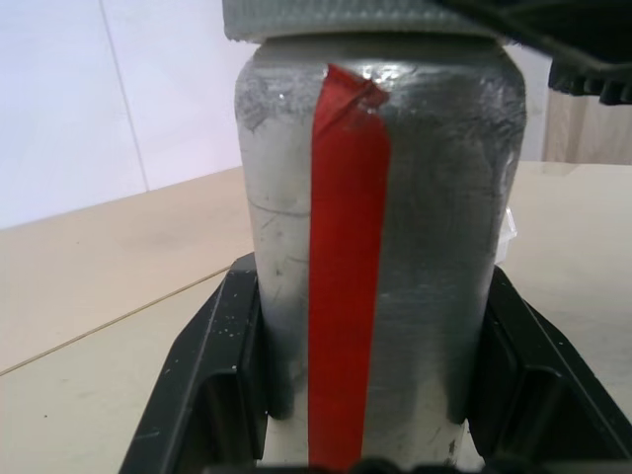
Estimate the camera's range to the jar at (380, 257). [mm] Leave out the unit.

55

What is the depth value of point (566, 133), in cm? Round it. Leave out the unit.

82

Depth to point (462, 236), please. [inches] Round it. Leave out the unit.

2

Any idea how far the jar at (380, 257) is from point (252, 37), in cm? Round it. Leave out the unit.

4

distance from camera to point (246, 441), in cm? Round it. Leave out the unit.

6

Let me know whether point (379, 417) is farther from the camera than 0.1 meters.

No

